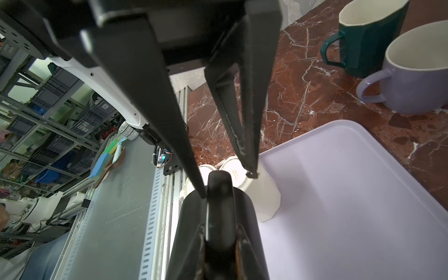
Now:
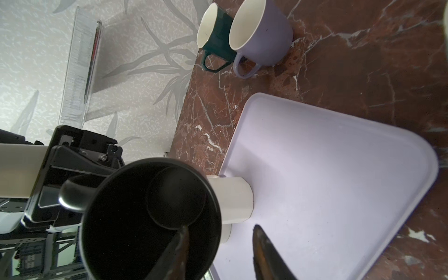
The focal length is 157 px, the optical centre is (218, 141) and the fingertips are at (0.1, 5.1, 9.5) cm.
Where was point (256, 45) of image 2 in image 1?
[411, 81]
